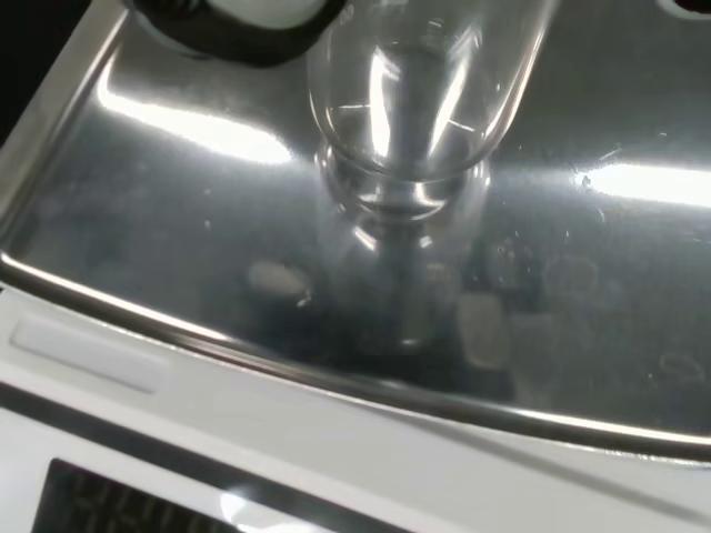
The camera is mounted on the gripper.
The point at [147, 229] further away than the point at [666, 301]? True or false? True.
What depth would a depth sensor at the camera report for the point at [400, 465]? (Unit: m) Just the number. 0.163
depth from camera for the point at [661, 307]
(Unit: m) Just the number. 0.161
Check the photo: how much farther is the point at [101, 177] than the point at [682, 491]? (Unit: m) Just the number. 0.033
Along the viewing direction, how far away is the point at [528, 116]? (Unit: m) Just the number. 0.185
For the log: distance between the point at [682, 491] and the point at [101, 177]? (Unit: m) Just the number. 0.172
